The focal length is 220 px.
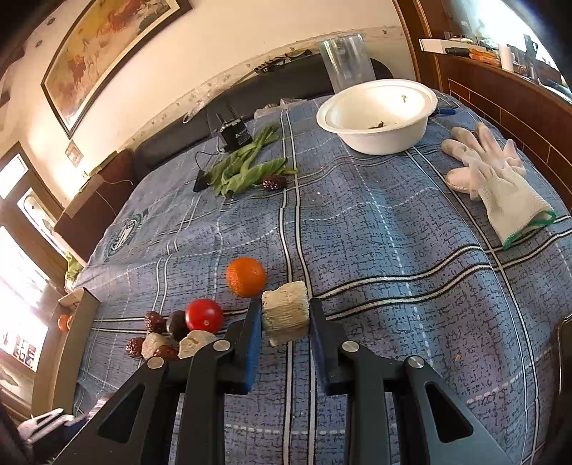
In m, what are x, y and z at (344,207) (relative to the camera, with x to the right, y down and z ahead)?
(0.052, -0.033, 0.176)

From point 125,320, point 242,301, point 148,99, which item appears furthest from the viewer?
point 148,99

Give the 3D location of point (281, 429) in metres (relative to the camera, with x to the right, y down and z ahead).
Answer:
(-0.001, 0.105, 0.095)

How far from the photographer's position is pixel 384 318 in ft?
0.371

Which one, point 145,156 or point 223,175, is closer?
point 223,175

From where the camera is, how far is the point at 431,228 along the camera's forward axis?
134 mm

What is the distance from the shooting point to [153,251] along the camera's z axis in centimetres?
27.1

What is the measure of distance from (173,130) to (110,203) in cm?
74.2

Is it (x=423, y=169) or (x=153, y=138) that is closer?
(x=423, y=169)

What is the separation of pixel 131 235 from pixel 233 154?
264 millimetres

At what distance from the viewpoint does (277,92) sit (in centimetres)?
96.7

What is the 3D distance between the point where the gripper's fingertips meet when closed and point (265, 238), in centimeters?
8.2

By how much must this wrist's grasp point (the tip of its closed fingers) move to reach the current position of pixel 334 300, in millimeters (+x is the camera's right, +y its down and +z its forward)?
(32, -2, 5)

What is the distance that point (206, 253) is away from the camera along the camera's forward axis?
8.62 inches

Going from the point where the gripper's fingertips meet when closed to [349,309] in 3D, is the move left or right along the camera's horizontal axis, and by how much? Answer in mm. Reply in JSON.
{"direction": "right", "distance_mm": 40}

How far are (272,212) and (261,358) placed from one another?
0.129 metres

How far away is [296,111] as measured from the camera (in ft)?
1.382

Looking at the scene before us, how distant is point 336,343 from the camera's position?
81mm

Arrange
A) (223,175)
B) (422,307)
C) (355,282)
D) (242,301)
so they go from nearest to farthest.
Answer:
(422,307)
(355,282)
(242,301)
(223,175)

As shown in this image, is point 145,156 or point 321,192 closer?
point 321,192

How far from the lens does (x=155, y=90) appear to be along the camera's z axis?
1.122 metres

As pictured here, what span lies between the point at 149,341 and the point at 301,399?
0.454 feet

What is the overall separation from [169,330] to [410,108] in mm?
356

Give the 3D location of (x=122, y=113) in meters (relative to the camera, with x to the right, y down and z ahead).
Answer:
(-1.367, -1.133, 1.231)

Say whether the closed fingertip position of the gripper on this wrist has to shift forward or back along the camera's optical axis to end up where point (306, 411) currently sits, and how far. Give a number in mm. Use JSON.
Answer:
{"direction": "back", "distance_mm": 31}

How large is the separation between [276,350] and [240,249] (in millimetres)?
104

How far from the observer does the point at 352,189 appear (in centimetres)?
18.5
